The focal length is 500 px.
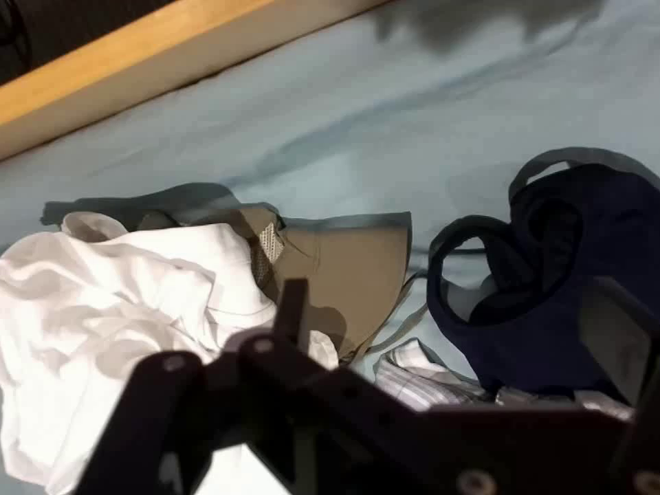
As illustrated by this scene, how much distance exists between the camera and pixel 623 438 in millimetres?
80

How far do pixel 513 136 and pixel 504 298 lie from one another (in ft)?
0.437

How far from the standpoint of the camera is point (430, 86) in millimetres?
387

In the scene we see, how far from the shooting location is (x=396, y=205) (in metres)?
0.431

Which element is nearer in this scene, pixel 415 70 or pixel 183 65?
pixel 183 65

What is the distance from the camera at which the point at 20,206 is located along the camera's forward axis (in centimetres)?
49.9

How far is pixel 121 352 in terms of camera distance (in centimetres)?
38.7

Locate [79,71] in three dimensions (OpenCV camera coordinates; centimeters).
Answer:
(-13.5, -9.5, 28.1)

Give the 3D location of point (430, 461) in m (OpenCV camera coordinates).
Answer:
(0.015, 0.031, 0.072)

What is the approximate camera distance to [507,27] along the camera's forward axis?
1.172 ft

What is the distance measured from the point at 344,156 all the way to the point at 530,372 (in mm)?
235

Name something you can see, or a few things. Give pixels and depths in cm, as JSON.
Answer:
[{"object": "strip", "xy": [416, 381], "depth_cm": 46.1}]

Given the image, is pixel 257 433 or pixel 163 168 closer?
pixel 257 433

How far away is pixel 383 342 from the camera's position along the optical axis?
48.5cm

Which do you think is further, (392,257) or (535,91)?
(392,257)

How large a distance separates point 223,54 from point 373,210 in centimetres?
17.3

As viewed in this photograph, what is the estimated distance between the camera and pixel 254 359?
0.112 meters

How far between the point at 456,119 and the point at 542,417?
333mm
